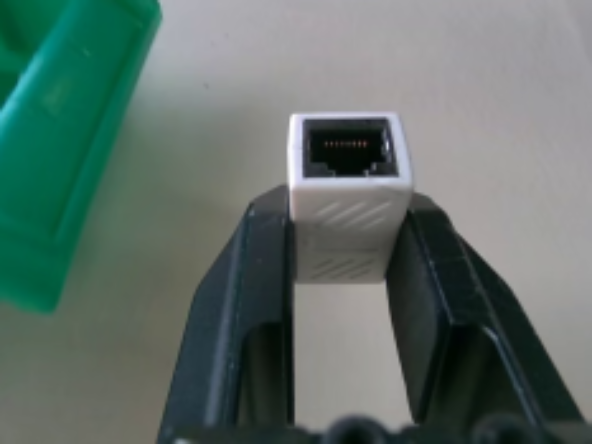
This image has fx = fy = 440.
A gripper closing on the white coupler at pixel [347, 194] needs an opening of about 2.0 centimetres.
